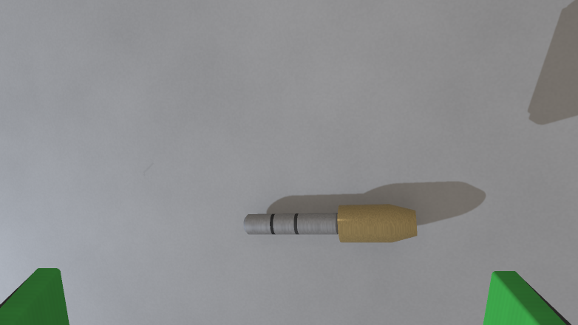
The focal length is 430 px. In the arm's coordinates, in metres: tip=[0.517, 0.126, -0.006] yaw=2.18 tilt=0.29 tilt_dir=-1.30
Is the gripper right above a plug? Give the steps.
Plug: at (342, 223)
Spot straight below the gripper: (308, 240)
Gap right in the picture ≈ 0.012 m
Gap up in the picture ≈ 0.011 m
Picture right, in the arm's axes = (cos(yaw), sin(yaw)) = (cos(2.18), sin(2.18)) = (-0.572, 0.820)
Picture up, in the arm's axes = (-sin(yaw), cos(yaw)) = (-0.820, -0.572)
Move = gap right × picture right + gap up × picture up = 0.012 × (-0.572, 0.820) + 0.011 × (-0.820, -0.572) = (-0.016, 0.004) m
New position = tip + move = (0.517, 0.126) + (-0.016, 0.004) = (0.501, 0.130) m
Distance to move = √((-0.016)² + 0.004²) = 0.016 m
Lined up (within 0.02 m)? 0.016 < 0.02, so yes
